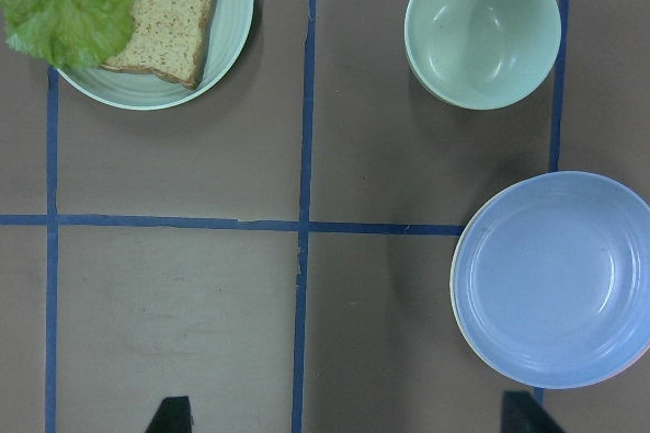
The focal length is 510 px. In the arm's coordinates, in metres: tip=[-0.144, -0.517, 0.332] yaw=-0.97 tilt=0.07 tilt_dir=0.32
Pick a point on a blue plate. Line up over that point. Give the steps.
Blue plate: pixel (552, 262)
Spot straight below the gripper: (310, 268)
Gap right in the picture: about 0.237 m
Gap up in the picture: about 0.003 m
Picture right, in the arm's axes = (cos(yaw), sin(yaw)) = (cos(-0.97), sin(-0.97)) = (0.565, -0.825)
Picture up, in the arm's axes = (-sin(yaw), cos(yaw)) = (0.825, 0.565)
Move = gap right * picture right + gap up * picture up = 0.237 * (0.565, -0.825) + 0.003 * (0.825, 0.565) = (0.136, -0.194) m
Goal = tip + move = (-0.144, -0.517) + (0.136, -0.194) = (-0.008, -0.711) m
Length of the move = sqrt(0.136^2 + (-0.194)^2) = 0.237 m
Lined up before moving (within 0.02 m)? 0.237 >= 0.02, so no
